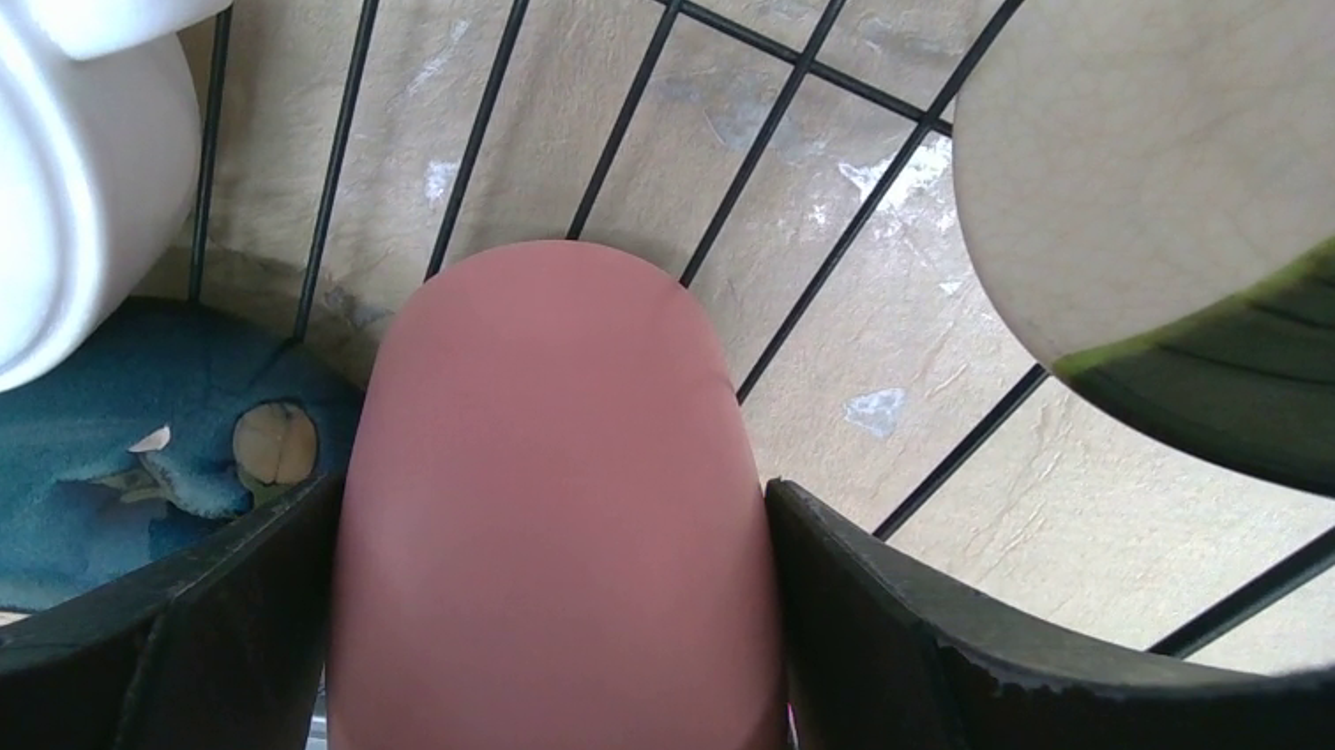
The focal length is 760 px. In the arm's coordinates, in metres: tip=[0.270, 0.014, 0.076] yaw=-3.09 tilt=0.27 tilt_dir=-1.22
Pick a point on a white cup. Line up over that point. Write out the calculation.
White cup: at (22, 124)
Spot straight below the gripper: (590, 320)
Gap right in the picture ≈ -0.081 m
Gap up in the picture ≈ 0.069 m
Picture right, in the arm's axes = (cos(yaw), sin(yaw)) = (cos(-3.09), sin(-3.09)) = (-0.999, -0.052)
Picture up, in the arm's axes = (-sin(yaw), cos(yaw)) = (0.052, -0.999)
Move = gap right · picture right + gap up · picture up = -0.081 · (-0.999, -0.052) + 0.069 · (0.052, -0.999) = (0.085, -0.065) m
Goal = tip + move = (0.270, 0.014) + (0.085, -0.065) = (0.355, -0.051) m
Distance to move = √(0.085² + (-0.065)²) = 0.107 m
Lined up before the move (within 0.02 m)? 0.107 ≥ 0.02, so no
